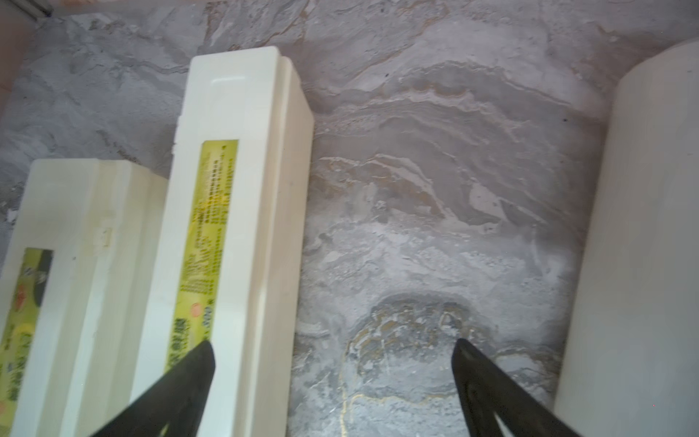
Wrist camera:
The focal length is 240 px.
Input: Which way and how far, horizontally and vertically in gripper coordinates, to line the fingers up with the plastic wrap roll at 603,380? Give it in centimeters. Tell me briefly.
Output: It's 19.2cm right and 8.9cm down.
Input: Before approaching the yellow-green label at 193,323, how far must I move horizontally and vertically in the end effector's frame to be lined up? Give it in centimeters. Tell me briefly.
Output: It's 9.1cm left and 3.8cm down.
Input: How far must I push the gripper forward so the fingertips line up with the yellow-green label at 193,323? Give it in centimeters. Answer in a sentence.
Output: Projected onto the approach axis, the distance from the fingertips to the yellow-green label at 193,323 comes to 4.6cm.
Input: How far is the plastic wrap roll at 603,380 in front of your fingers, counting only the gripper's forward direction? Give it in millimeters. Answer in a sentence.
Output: Along where the gripper points, the separation between its tips and the plastic wrap roll at 603,380 is 47mm.
